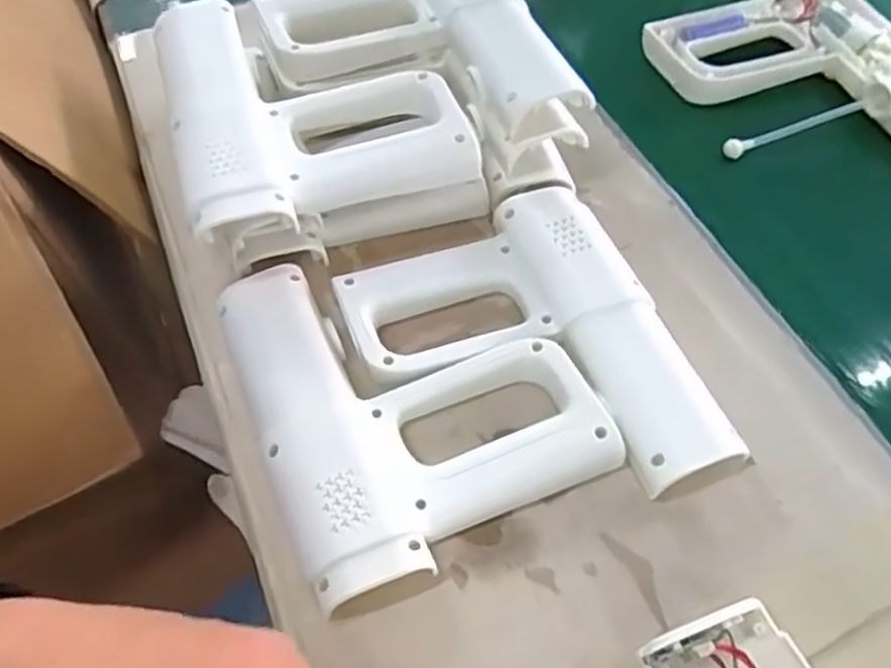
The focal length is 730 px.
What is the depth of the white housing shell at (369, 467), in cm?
42.9
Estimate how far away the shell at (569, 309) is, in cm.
43.1
